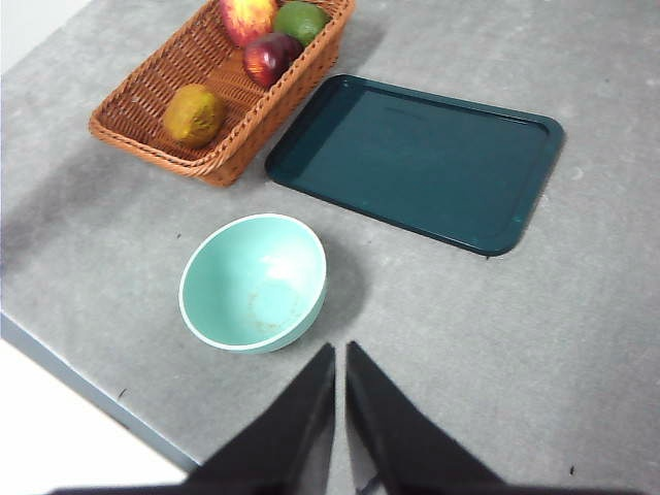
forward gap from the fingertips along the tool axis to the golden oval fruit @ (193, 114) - 39 cm.
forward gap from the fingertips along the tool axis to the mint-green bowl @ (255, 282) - 28 cm.
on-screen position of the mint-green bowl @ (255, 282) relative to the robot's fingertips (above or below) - Above.
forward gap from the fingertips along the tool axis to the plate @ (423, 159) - 35 cm.
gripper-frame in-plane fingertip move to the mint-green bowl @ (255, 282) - Left: 8 cm; down: 11 cm.
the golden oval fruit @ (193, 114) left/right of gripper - Left.
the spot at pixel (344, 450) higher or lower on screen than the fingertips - Lower.
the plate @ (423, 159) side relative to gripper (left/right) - Right.
